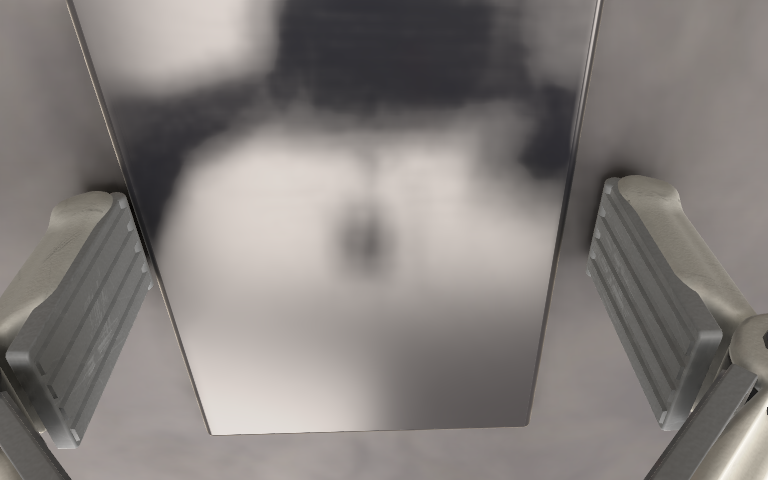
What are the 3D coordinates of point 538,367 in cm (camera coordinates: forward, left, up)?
(16.1, -3.9, -3.2)

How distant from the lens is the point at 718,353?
0.102 meters

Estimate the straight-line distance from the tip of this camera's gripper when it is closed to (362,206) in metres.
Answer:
0.008

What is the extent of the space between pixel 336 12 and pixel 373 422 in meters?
0.111

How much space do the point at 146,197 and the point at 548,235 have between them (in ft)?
0.273

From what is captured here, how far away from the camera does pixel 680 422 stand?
10.7 cm

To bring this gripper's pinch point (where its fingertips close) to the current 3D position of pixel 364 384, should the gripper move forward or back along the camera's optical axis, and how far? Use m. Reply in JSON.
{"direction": "forward", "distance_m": 0.027}

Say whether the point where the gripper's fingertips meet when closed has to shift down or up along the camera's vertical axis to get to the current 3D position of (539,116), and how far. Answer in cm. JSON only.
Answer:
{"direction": "up", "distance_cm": 2.1}

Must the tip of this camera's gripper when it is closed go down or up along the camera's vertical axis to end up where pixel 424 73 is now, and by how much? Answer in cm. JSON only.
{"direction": "up", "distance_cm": 2.7}

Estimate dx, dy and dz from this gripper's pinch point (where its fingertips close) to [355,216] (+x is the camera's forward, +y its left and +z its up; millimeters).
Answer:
(-5, 2, 3)

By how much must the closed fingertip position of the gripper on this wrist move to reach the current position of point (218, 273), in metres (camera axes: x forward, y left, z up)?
(0.004, 0.033, -0.010)

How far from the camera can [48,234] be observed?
0.387 ft

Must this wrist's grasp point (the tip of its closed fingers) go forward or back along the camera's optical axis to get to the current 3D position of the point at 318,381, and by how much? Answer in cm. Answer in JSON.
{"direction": "forward", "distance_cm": 2.7}

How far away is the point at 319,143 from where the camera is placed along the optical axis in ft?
0.397

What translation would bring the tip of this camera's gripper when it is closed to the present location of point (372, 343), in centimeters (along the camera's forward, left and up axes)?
(1.8, -0.1, -2.7)

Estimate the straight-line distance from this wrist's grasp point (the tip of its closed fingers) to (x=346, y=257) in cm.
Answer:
0.8

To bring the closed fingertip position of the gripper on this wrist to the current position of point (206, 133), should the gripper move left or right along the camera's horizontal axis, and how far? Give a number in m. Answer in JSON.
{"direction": "left", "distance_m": 0.030}

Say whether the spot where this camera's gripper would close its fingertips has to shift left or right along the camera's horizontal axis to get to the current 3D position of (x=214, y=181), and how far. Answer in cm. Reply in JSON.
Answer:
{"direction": "left", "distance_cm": 3.0}

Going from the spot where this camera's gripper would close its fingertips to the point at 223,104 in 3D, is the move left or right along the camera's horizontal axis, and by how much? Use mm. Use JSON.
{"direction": "left", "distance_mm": 26}

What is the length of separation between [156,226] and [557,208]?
0.273ft
